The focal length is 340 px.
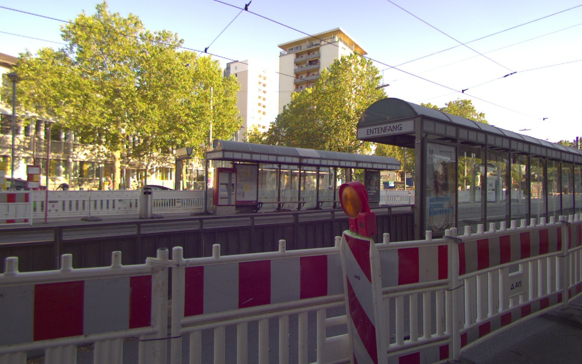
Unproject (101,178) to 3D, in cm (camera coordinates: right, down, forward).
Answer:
(-2265, -39, 3999)

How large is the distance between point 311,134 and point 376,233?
143 ft

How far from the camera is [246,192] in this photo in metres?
15.9

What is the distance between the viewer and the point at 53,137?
35.4 m

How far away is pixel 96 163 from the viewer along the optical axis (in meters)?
39.9

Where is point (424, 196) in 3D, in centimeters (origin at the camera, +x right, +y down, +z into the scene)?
(263, 27, 677)

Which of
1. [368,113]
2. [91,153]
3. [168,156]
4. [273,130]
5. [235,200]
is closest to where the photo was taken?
[368,113]

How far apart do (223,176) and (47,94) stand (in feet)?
66.0

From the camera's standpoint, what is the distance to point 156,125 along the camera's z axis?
3412cm

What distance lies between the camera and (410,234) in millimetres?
6559

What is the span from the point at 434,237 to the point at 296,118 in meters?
48.1

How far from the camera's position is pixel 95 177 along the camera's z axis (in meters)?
39.4

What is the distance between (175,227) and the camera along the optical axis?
10.9m

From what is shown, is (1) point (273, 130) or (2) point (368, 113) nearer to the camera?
(2) point (368, 113)

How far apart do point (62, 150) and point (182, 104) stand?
41.9ft

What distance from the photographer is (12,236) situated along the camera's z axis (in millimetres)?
8988

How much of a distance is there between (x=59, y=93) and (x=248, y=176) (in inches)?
767

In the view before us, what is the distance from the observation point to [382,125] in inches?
285

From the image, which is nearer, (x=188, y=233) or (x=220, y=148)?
(x=188, y=233)

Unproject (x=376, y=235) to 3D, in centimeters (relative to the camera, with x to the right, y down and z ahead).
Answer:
(148, 89, 595)

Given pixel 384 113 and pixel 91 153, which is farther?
pixel 91 153

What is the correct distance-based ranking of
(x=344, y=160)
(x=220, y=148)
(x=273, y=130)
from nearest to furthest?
(x=220, y=148) → (x=344, y=160) → (x=273, y=130)

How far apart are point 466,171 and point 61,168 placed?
4084 centimetres
